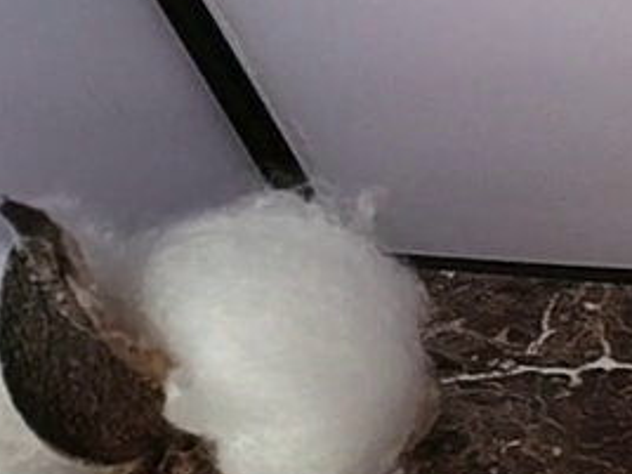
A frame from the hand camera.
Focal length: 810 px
Work out whether point [104, 288] or point [48, 45] is the more distant one. Answer in a sentence. Answer: Point [48, 45] is deeper.
Of the two, point [55, 369] and point [145, 36], which one is farther back? Tell me briefly. Answer: point [145, 36]
Okay, point [253, 62] versus point [604, 272]: which one's closer to the camera? Answer in a sentence. Answer: Point [604, 272] is closest.
